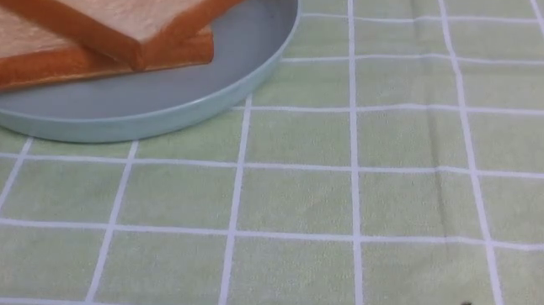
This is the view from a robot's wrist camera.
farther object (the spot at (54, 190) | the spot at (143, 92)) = spot at (143, 92)
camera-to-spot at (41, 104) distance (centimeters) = 35.2
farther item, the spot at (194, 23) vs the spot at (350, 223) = spot at (194, 23)
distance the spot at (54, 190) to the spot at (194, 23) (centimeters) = 10.5
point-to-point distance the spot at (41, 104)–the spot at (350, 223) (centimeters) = 15.7
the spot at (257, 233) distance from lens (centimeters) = 29.3
